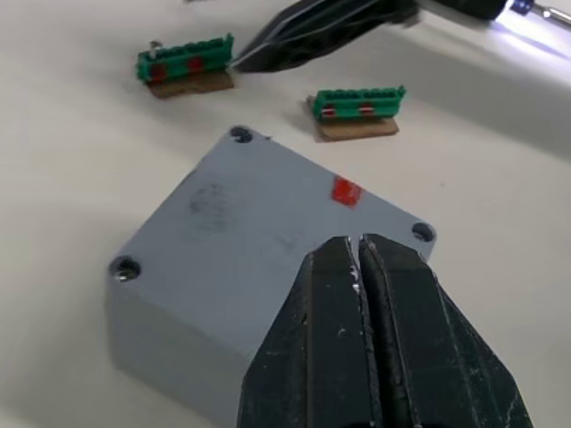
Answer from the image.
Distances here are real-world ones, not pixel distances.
How far is point (224, 360) located from point (513, 391)?
=> Best guess: 8.5 centimetres.
Estimate the distance from the camera to point (237, 233).
=> The camera is 15.0 centimetres from point (237, 233).
Give the depth of point (537, 163) relative to the camera.
=> Estimated at 28.2 centimetres.
What distance separates point (400, 139) from the camera?
=> About 26.0 centimetres.
Checking: how far is point (410, 329) from my camera right now?
=> 6.5 centimetres from the camera.
